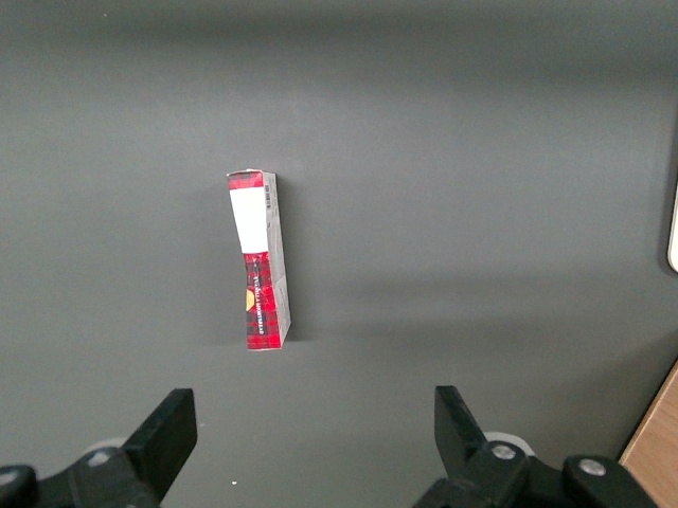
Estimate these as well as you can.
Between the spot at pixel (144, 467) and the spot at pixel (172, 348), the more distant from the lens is the spot at pixel (172, 348).
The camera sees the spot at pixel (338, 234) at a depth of 52.3 centimetres.
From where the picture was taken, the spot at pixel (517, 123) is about 49.6 centimetres away.
